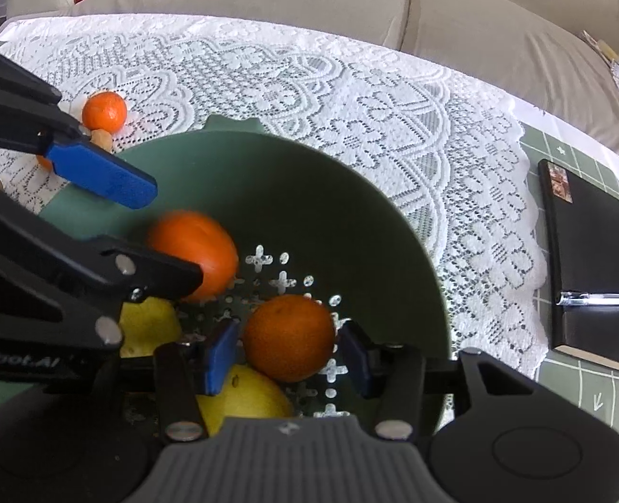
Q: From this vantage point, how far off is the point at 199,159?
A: 7.1in
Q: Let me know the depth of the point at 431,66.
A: 15.8in
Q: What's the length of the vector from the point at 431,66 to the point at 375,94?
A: 5.1in
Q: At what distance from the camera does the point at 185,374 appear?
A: 3.1in
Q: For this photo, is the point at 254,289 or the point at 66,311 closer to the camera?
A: The point at 66,311
